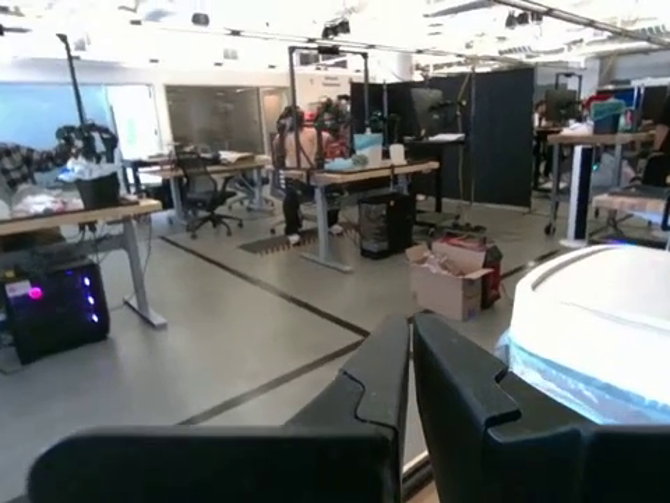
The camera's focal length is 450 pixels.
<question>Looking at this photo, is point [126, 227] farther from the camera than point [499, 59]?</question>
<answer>No.</answer>
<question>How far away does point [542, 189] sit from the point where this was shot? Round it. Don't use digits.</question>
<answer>Four hundred eighty centimetres.</answer>
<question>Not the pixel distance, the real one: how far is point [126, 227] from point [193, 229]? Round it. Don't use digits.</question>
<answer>Two hundred twenty-eight centimetres.</answer>
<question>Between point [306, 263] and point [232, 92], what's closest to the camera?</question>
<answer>Point [306, 263].</answer>
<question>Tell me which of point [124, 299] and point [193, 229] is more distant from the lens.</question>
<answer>Point [193, 229].</answer>
